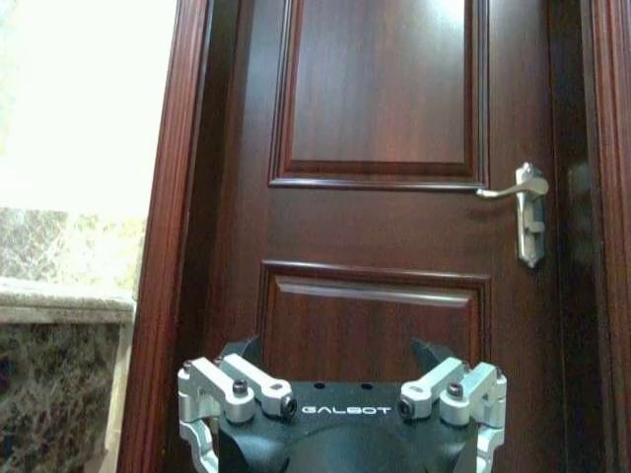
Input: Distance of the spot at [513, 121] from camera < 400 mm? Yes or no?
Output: no
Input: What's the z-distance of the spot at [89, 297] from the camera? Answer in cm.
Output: roughly 49.0 cm
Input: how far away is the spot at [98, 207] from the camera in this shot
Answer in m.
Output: roughly 0.638 m
